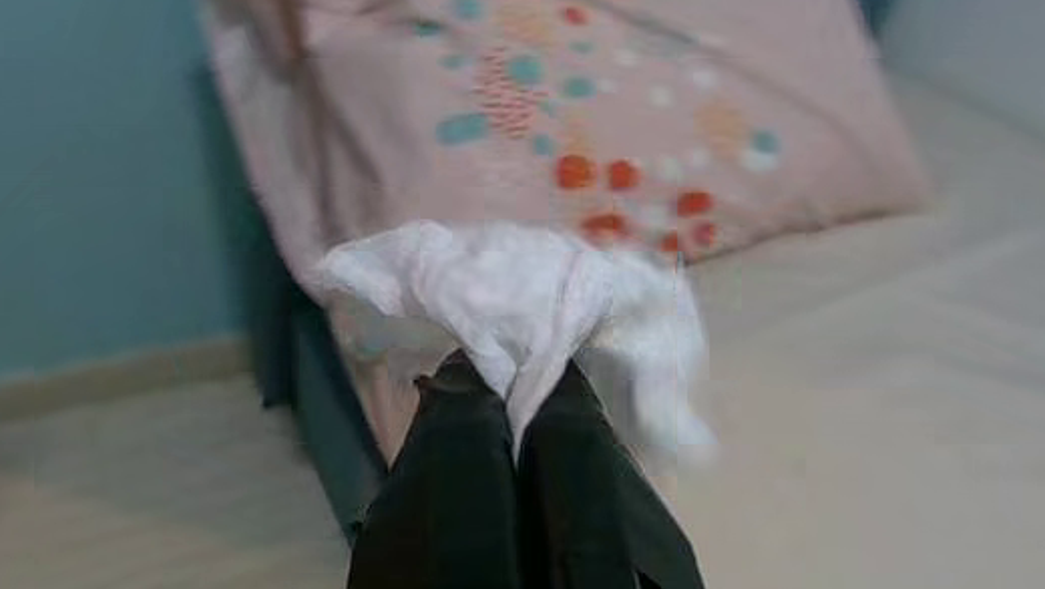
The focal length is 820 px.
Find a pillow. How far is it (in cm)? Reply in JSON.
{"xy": [654, 77], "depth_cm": 66.7}
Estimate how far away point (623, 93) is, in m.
0.65
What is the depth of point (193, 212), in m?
0.94
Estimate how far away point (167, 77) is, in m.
0.83
